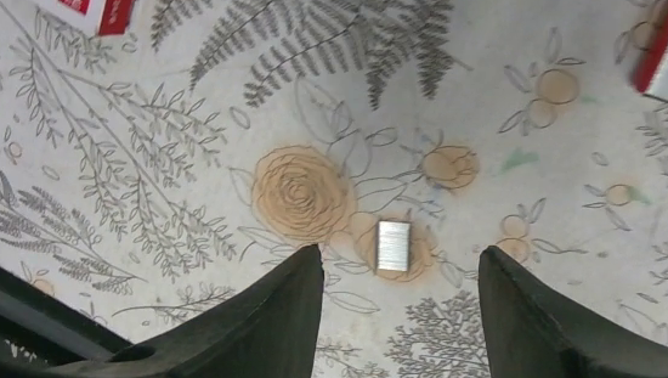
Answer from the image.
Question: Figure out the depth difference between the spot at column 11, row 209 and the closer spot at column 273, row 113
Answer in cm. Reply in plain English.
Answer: 5.2 cm.

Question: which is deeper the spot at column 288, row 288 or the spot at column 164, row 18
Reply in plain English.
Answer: Looks like the spot at column 164, row 18.

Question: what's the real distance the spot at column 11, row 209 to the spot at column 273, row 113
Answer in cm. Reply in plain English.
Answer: It's about 13.2 cm.

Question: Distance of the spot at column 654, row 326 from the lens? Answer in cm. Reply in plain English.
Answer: It's roughly 18.0 cm from the lens.

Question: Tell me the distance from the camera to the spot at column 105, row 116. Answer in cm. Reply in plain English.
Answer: Somewhere near 21.2 cm.

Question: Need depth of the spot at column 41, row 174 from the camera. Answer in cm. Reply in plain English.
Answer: It's roughly 23.1 cm from the lens.

